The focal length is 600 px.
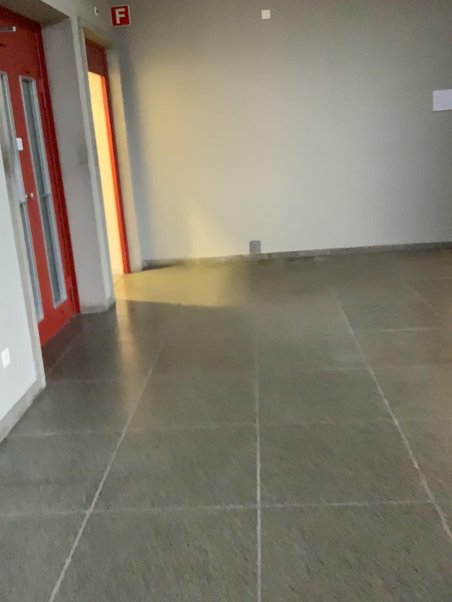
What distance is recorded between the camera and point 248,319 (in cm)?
478

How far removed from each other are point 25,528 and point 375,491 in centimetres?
140

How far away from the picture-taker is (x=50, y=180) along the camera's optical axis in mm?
4679

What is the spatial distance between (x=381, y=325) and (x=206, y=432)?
1895 mm

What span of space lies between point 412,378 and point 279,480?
126 centimetres

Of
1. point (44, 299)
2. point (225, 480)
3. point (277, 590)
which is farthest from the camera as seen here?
point (44, 299)

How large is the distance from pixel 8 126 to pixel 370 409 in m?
2.74

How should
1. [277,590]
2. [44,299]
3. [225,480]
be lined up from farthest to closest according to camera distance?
[44,299], [225,480], [277,590]

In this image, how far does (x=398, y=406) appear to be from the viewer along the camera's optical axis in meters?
3.17

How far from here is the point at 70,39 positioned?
192 inches

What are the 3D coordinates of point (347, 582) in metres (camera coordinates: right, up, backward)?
(0.40, -0.92, -2.03)

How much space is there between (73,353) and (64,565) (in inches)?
87.0

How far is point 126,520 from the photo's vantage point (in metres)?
2.43

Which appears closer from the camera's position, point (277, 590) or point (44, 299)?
point (277, 590)

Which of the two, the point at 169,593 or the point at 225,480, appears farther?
the point at 225,480

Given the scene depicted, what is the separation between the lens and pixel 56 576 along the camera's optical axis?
7.05 ft

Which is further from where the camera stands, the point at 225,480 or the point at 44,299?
the point at 44,299

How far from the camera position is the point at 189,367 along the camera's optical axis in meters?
3.92

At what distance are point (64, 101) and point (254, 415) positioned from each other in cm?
316

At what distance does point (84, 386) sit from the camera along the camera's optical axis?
3709mm

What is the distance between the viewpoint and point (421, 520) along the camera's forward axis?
231 cm

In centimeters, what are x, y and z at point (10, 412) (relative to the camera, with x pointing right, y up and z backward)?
(-115, -59, -326)

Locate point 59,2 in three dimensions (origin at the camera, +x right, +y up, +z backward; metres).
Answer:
(-1.24, 2.22, -4.40)
